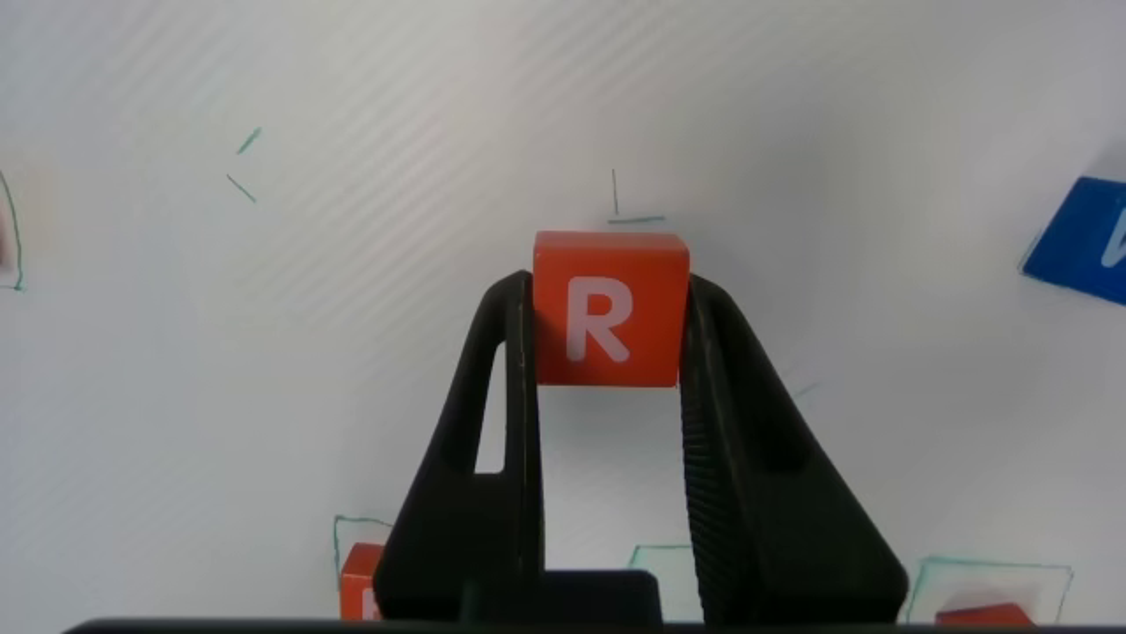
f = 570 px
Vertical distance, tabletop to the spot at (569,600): 115 millimeters
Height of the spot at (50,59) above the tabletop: 0 millimeters
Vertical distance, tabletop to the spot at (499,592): 115 millimeters
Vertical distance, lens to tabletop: 163 millimeters
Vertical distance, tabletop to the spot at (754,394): 81 millimeters
